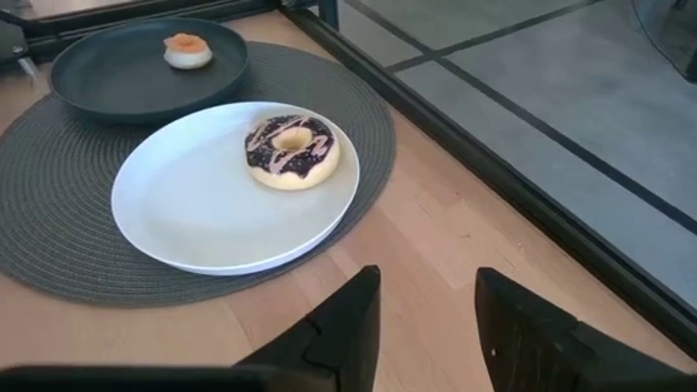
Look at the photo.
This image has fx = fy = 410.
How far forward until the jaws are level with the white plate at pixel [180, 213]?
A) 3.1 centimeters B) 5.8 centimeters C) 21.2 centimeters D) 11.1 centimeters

C

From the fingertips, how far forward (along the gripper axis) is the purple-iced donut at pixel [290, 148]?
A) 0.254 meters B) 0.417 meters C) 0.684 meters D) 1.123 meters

A

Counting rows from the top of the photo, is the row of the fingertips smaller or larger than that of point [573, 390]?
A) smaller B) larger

A

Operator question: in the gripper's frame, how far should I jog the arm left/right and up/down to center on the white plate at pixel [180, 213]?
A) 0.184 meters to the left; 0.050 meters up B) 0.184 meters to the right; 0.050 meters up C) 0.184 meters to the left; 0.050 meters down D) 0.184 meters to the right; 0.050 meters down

C

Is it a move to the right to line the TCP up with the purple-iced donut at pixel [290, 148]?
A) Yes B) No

B

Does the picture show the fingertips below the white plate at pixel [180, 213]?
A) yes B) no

A

